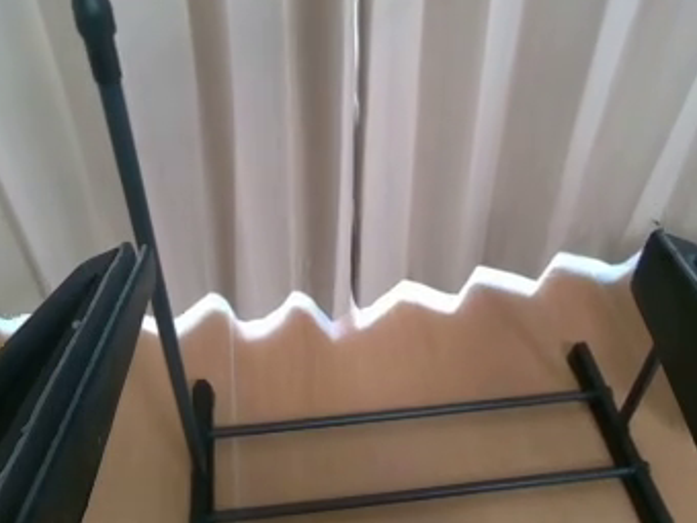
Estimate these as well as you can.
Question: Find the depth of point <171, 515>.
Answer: Roughly 1122 mm

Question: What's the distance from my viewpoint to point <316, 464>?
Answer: Roughly 1197 mm

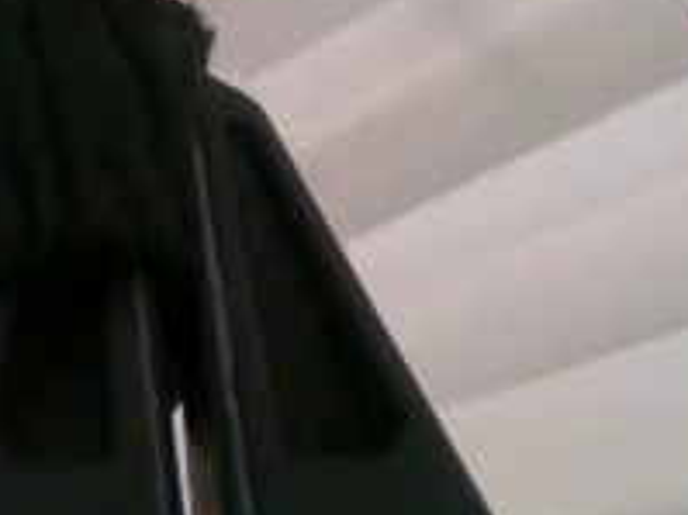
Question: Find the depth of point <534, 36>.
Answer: Roughly 848 mm

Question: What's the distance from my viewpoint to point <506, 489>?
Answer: Roughly 1165 mm

